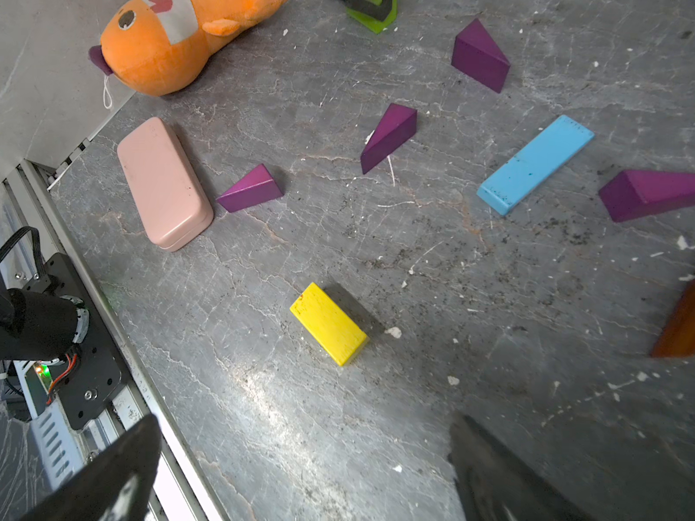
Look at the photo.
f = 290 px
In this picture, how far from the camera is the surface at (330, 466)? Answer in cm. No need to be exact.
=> 22 cm
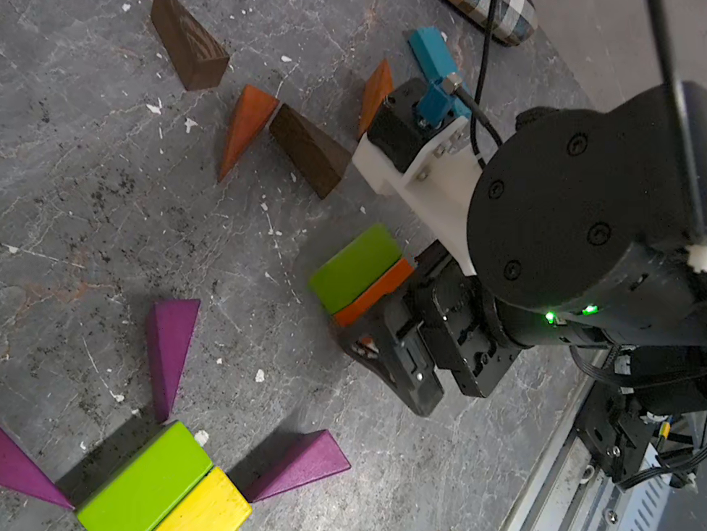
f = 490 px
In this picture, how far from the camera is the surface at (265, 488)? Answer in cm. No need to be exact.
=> 24 cm
